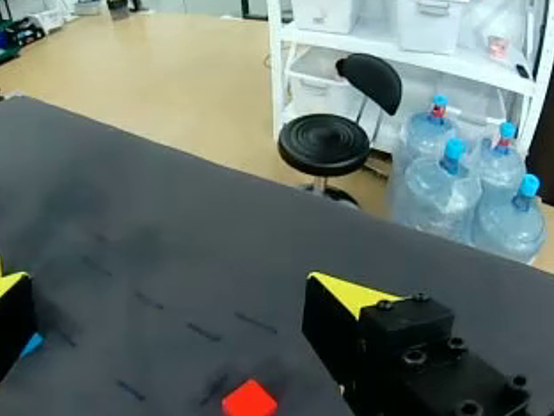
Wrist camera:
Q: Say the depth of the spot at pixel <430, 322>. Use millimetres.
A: ~75 millimetres
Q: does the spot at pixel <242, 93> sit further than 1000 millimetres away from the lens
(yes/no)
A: yes
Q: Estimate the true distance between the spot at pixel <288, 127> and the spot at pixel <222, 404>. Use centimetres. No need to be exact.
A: ~108 centimetres
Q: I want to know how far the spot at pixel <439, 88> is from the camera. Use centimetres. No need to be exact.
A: ~149 centimetres
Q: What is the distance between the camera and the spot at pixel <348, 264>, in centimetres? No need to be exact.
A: ~39 centimetres
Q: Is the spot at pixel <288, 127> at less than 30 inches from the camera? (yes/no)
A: no
